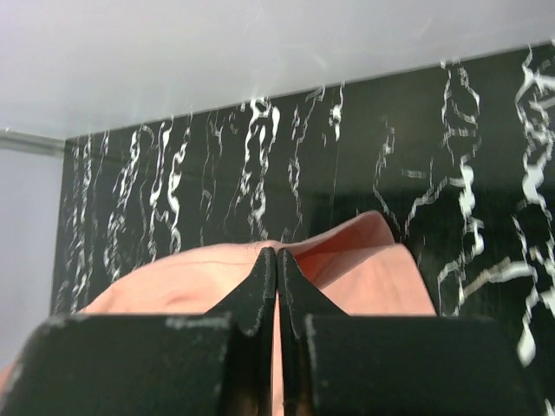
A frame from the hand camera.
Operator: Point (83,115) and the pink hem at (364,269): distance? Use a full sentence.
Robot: The estimated distance from the pink hem at (364,269) to point (83,115) is 16.4 inches.
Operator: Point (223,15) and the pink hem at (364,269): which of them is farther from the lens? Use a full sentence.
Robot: Of point (223,15) and the pink hem at (364,269), the one farther from the camera is the pink hem at (364,269).
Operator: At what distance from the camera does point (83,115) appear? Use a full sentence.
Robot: Point (83,115) appears at a camera distance of 17.5 inches.
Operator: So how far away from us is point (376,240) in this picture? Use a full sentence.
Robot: In camera coordinates, point (376,240) has a depth of 9.3 inches.
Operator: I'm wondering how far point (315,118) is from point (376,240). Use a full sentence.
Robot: Measured point to point, point (376,240) and point (315,118) are 4.5 inches apart.
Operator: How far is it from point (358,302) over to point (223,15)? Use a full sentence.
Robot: The distance of point (358,302) from point (223,15) is about 7.9 inches.
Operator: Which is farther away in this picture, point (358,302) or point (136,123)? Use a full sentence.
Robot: In terms of distance to the camera, between point (358,302) and point (136,123) the larger belongs to point (136,123).
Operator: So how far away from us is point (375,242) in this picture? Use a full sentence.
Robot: Along the camera's viewing axis, point (375,242) is 9.3 inches out.
